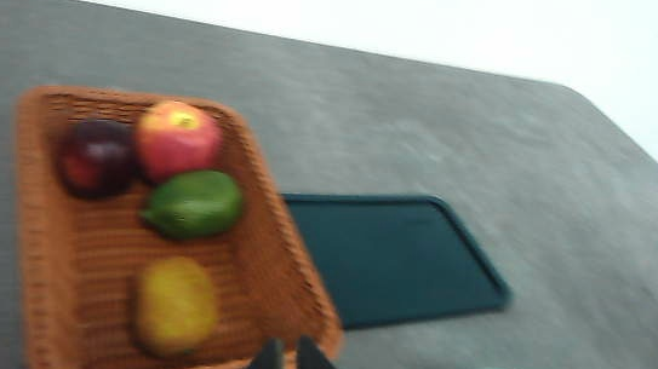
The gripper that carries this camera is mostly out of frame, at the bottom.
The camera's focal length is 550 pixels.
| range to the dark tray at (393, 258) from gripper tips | 0.442 m. |
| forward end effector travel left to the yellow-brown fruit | 0.212 m. |
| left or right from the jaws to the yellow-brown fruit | Left. |
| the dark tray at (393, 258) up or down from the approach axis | Down. |
